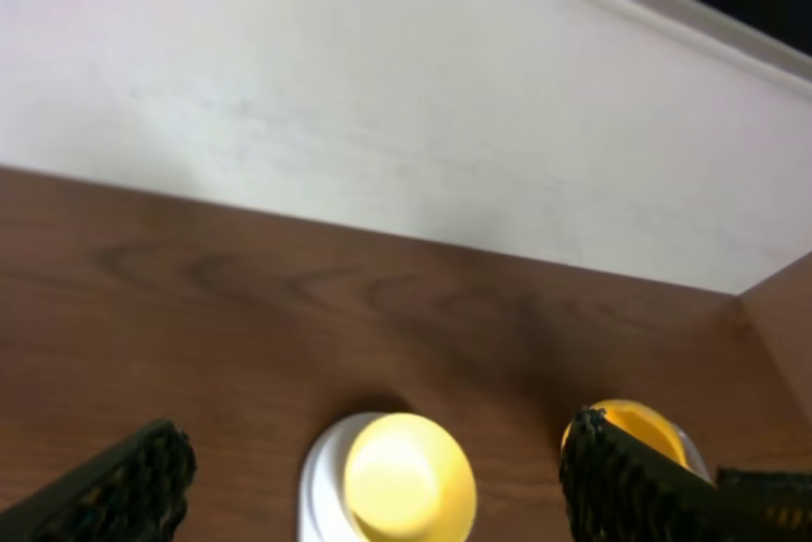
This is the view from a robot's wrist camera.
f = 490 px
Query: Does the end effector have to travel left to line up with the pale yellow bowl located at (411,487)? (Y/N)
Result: N.
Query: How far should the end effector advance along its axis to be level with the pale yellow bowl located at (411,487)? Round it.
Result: 24 cm from the fingertips.
